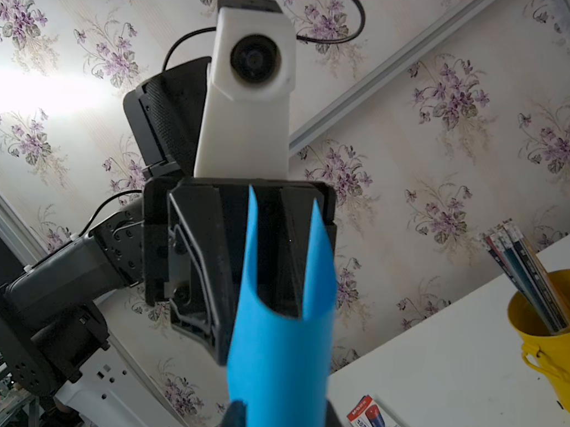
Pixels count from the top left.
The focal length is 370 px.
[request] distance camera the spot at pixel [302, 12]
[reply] 62.8 cm
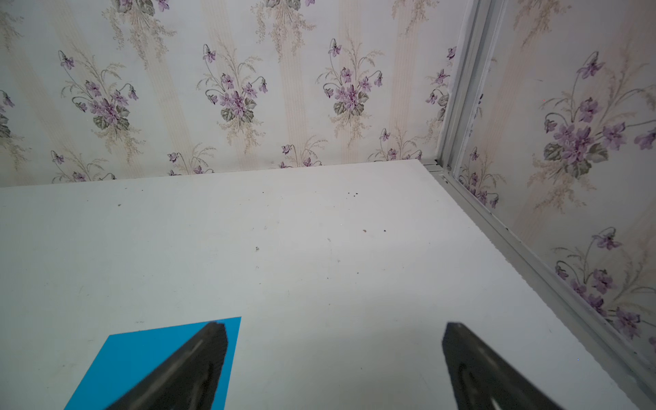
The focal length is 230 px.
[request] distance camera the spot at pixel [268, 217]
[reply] 34.6 cm
